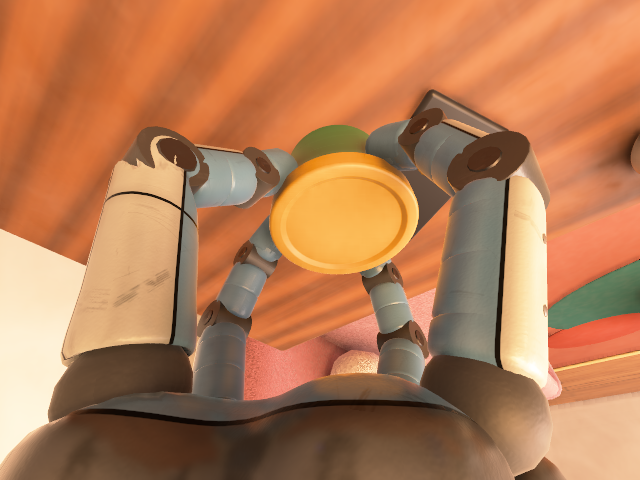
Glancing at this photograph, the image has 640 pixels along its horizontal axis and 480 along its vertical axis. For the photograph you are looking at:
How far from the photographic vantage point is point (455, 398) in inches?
1.69

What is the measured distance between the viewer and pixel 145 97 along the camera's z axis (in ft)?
0.653

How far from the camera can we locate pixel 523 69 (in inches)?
7.24

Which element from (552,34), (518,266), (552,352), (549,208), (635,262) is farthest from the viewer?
(552,352)

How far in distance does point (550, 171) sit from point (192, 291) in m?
0.294

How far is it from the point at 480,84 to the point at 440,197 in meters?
0.089

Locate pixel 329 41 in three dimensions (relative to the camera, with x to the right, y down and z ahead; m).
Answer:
(0.006, -0.124, 0.174)

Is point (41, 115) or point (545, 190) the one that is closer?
point (545, 190)

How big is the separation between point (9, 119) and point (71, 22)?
103 mm

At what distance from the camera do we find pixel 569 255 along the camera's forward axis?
60.39 inches

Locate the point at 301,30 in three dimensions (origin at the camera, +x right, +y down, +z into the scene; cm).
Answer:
(-1.1, -12.8, 17.1)

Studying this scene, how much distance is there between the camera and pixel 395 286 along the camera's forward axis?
14.0 centimetres

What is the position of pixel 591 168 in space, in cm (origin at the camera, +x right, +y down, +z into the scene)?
(22.8, -6.0, 23.4)

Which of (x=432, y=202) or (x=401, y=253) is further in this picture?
(x=401, y=253)

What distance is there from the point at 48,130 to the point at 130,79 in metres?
0.089

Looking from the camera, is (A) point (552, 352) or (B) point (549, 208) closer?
(B) point (549, 208)

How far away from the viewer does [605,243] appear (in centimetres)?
146.5

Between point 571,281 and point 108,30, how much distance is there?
7.512 ft

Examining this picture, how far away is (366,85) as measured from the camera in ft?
0.629

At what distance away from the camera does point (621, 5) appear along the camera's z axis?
16.1 cm

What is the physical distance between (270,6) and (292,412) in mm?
206

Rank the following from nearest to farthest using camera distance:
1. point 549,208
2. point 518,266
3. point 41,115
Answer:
point 518,266, point 41,115, point 549,208

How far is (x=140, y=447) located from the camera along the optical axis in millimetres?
32
